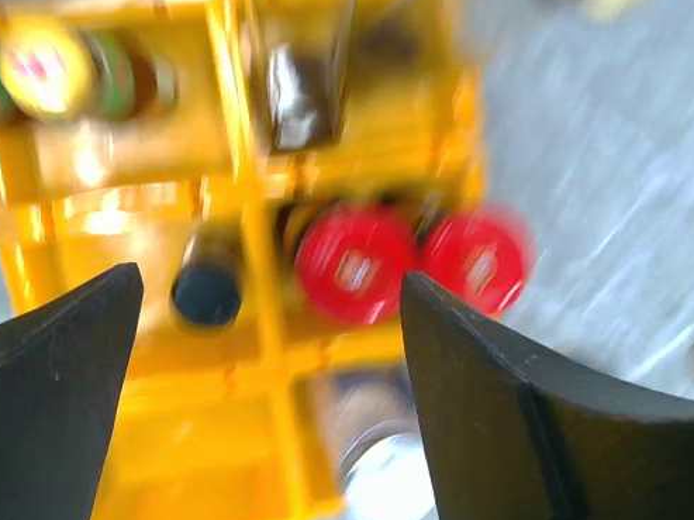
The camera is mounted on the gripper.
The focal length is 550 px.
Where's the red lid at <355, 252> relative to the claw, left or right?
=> Right
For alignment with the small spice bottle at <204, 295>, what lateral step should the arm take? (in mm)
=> 45 millimetres to the left
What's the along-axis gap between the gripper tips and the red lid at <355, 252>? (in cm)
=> 9.0 centimetres
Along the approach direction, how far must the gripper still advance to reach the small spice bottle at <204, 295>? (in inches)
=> 3.2 inches
